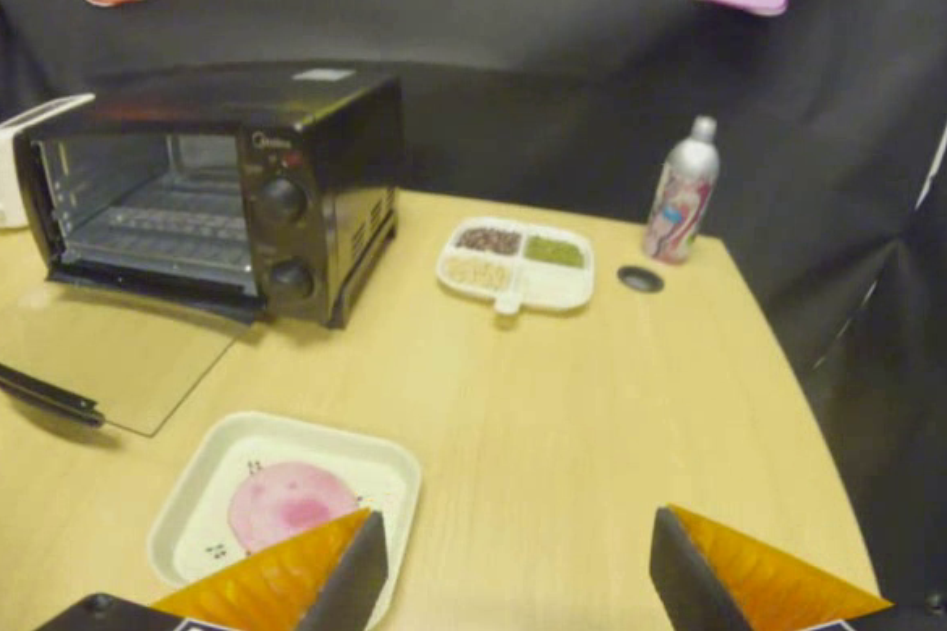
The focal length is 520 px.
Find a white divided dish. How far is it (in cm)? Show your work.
Pixel: (499, 277)
Endpoints: (440, 253), (592, 284)
Span in the image = √((592 − 440)² + (284 − 253)²) = 155 px
True span ≈ 16.2 cm
Distance = focal length × true span / span in the image = 520 × 16.2 / 155 = 54.3 cm
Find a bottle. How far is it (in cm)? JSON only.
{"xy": [693, 159], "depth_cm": 51.8}
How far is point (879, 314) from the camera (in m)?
0.75
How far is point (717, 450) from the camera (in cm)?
37.1
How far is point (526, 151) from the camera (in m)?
0.70
